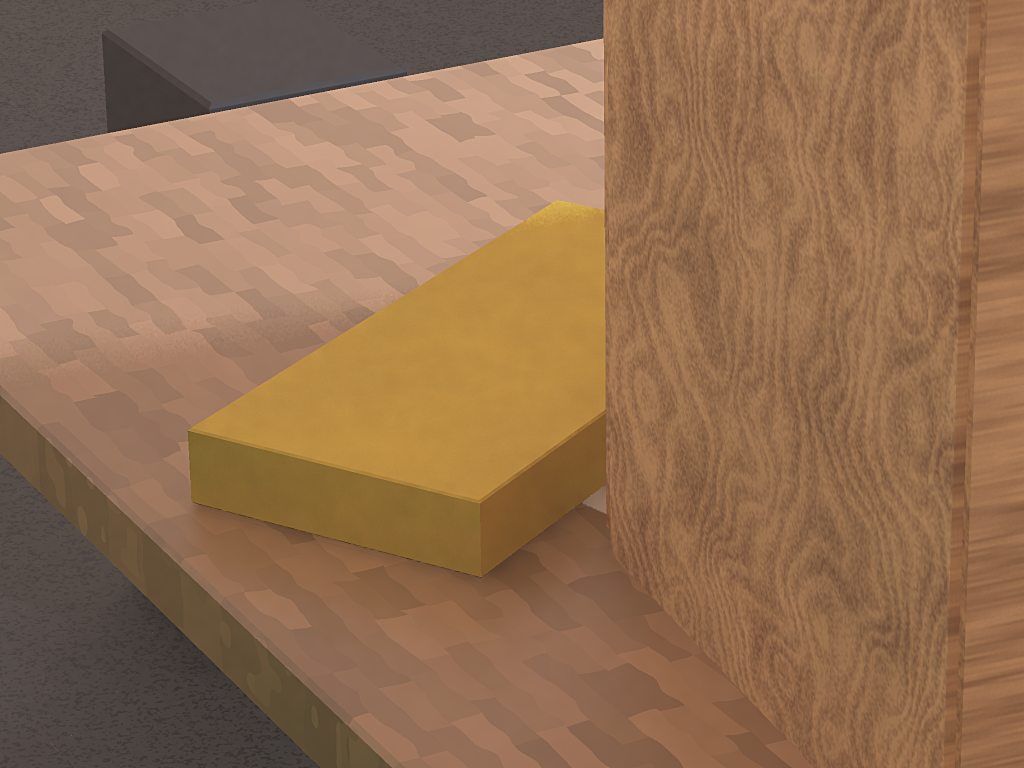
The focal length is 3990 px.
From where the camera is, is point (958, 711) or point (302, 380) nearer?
point (958, 711)

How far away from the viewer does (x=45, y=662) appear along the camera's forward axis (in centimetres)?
328.6

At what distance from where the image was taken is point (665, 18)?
1226 mm

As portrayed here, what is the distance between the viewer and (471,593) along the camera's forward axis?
1.322m

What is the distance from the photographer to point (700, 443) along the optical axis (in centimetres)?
125.6

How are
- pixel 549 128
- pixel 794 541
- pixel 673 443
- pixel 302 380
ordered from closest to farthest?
pixel 794 541 < pixel 673 443 < pixel 302 380 < pixel 549 128

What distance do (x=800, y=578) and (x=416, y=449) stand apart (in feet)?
0.663

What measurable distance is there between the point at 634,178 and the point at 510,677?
0.537ft

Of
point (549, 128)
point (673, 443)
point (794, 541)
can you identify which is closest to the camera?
point (794, 541)

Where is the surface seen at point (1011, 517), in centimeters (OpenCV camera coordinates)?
(13.7, 3.7, 109.5)

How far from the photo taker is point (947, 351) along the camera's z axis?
1.078 meters

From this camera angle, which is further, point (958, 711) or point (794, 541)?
point (794, 541)

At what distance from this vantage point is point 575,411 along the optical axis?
4.540ft

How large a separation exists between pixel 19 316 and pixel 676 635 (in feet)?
1.204

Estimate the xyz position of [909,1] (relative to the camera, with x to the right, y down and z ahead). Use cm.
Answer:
(10.6, -10.2, 106.5)

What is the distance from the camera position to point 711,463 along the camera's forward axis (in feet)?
4.100

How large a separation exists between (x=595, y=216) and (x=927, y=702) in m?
0.461

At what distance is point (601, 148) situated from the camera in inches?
67.11

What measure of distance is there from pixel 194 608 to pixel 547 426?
137 mm

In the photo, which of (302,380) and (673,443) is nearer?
(673,443)

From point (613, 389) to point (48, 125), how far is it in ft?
10.512

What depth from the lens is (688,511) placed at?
127.5 cm

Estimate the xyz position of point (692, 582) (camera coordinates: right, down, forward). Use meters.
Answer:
(0.058, 0.064, 1.281)
